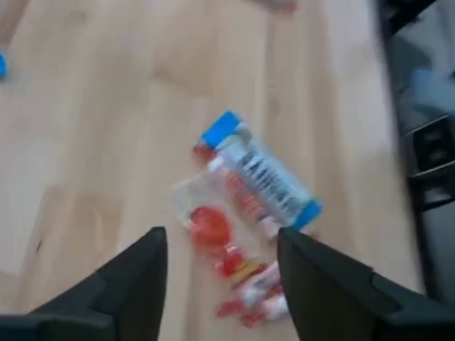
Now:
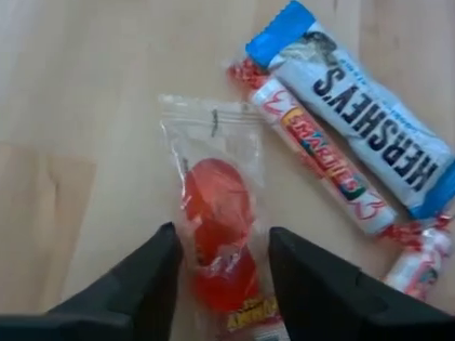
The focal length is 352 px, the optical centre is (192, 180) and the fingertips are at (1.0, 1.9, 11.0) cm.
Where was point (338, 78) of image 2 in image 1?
[253, 155]
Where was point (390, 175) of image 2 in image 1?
[279, 209]
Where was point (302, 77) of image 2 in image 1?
[234, 155]
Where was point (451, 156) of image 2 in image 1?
[309, 198]
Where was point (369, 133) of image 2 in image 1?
[268, 185]
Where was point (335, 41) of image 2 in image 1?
[251, 132]
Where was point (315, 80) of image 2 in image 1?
[241, 156]
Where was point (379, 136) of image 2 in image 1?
[273, 187]
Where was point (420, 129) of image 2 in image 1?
[293, 182]
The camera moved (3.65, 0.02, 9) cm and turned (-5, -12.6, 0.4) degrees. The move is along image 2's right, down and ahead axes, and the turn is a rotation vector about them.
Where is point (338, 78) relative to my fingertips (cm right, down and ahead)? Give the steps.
Match in image 1: (253, 155)
Lens distortion: small
Corrected for the turn = (253, 155) rotated by (5, 12.6, -0.4) degrees = (338, 120)
Shift in y = 120 − 78 = 42 px
Pixels from centre = 120 − 180 = -60 px
Depth = (focal length × move down − pixels from centre × move ahead) / shift = (352 × 0.02 − (-60) × 9) / 42 = (7.04 − (-540)) / 42 = 547.04 / 42 = 13.0 cm
Right of the camera = (x − centre x) × depth / focal length = (338 − 192) × 13.0 / 352 = 5.4 cm
Down from the camera = (y − centre y) × depth / focal length = (78 − 180) × 13.0 / 352 = -3.8 cm
From the fingertips = (right, down, depth) − fingertips = (5.4, -3.8, 13.0) − (1.0, 1.9, 11.0) = (4.4, -5.7, 2.0) cm
Would closing now pinch that exact spot? no
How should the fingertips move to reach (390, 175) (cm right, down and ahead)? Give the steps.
Match in image 1: (279, 209)
Lens distortion: small, but there's too little parallax to triangulate reliably
Estimated depth ≈ 11.7 cm
Right of the camera = (x − centre x) × depth / focal length = (390 − 192) × 11.7 / 352 = 6.6 cm
Down from the camera = (y − centre y) × depth / focal length = (175 − 180) × 11.7 / 352 = -0.2 cm
From the fingertips = (right, down, depth) − fingertips = (6.6, -0.2, 11.7) − (1.0, 1.9, 11.0) = (5.6, -2.1, 0.7) cm
Would closing now pinch that exact spot? no
